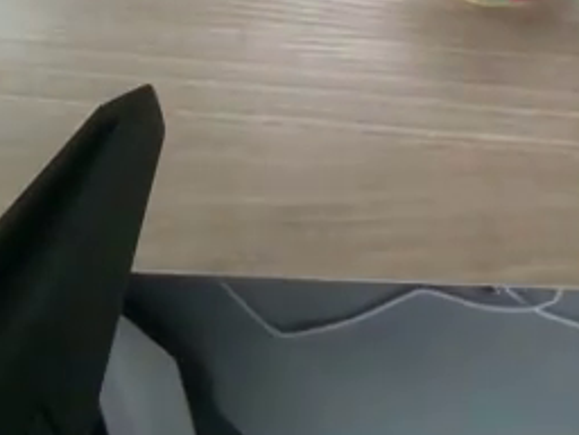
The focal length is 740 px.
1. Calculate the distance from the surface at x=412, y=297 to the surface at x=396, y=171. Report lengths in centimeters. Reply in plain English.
The actual distance between the surface at x=412, y=297 and the surface at x=396, y=171 is close to 71.3 cm.
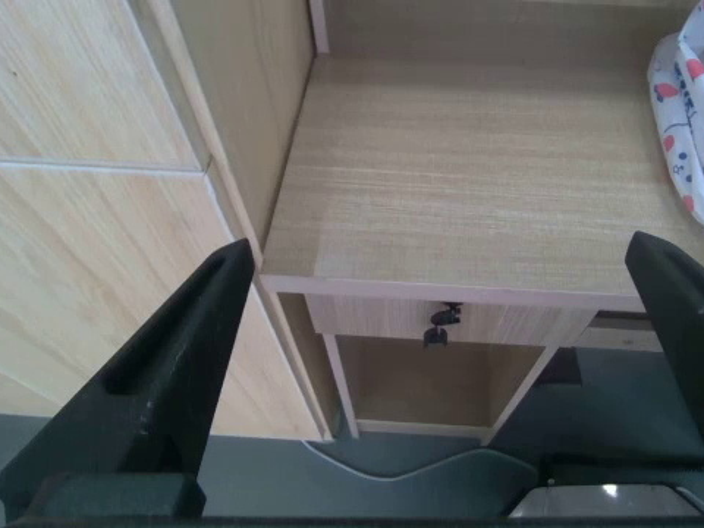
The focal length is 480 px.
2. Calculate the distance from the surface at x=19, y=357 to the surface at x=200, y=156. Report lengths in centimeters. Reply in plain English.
The actual distance between the surface at x=19, y=357 and the surface at x=200, y=156 is close to 53.7 cm.
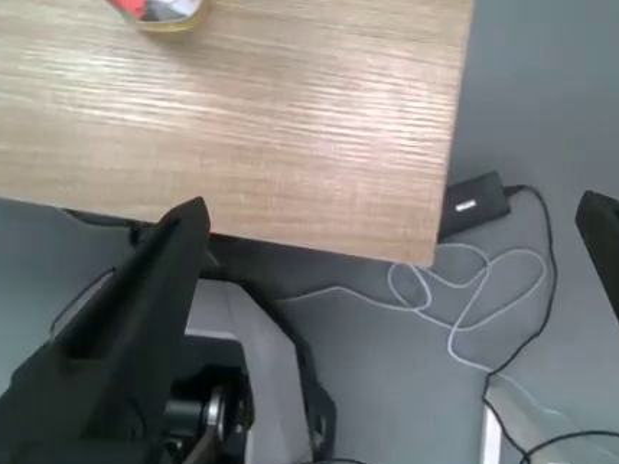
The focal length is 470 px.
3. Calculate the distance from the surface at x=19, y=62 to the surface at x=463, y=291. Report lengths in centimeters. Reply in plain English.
The actual distance between the surface at x=19, y=62 and the surface at x=463, y=291 is close to 82.7 cm.
